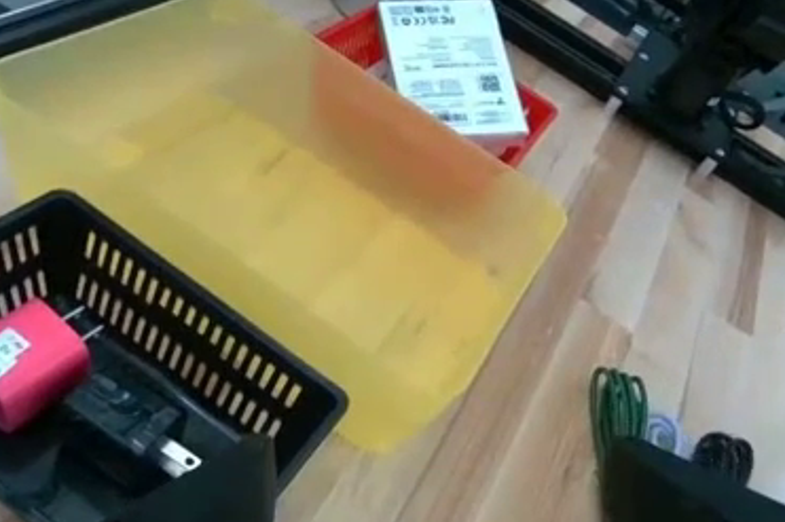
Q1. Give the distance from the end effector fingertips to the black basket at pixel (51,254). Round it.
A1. I'd put it at 0.25 m.

